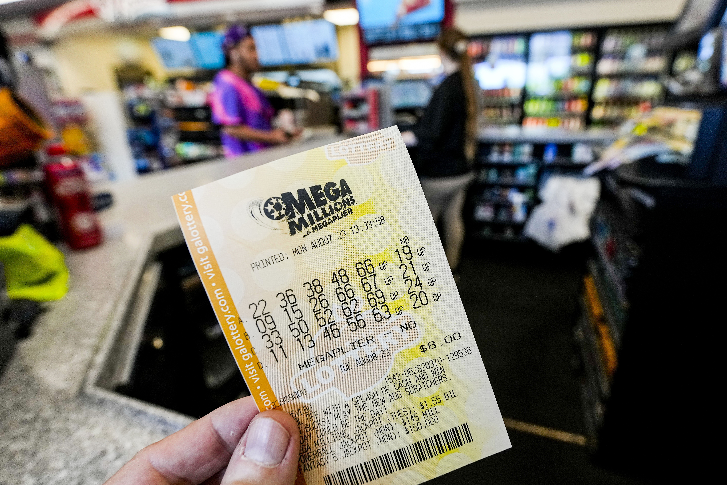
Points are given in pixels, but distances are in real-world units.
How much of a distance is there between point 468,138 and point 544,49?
378 centimetres

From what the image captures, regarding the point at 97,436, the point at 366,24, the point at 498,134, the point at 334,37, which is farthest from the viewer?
the point at 334,37

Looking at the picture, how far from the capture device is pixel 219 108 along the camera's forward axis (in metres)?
2.36

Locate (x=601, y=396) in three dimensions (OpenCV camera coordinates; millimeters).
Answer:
(1107, 713, 1700)

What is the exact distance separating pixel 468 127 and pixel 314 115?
2.38m

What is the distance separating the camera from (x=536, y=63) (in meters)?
5.52

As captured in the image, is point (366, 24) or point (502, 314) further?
point (366, 24)

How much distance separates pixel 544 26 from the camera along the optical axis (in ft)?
17.5

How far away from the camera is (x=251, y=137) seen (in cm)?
240

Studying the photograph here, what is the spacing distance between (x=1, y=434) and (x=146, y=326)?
1.64ft

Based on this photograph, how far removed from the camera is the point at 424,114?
2.75 meters

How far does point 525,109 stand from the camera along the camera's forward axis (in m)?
5.76

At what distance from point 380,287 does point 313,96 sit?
4.54 m

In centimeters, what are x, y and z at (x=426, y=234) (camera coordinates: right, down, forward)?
(8, -1, 44)

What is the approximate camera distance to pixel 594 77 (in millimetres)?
5402

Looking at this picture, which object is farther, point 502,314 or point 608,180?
point 502,314

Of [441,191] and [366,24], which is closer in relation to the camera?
[441,191]

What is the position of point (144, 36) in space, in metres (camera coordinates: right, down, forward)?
(-5.39, -5.07, 9.02)

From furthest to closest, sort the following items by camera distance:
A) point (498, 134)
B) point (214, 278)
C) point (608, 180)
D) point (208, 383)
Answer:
point (498, 134), point (608, 180), point (208, 383), point (214, 278)

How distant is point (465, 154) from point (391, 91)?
208 centimetres

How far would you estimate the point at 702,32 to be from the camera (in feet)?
5.15

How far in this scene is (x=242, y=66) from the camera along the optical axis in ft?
7.81

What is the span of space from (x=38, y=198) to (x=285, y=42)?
250 inches
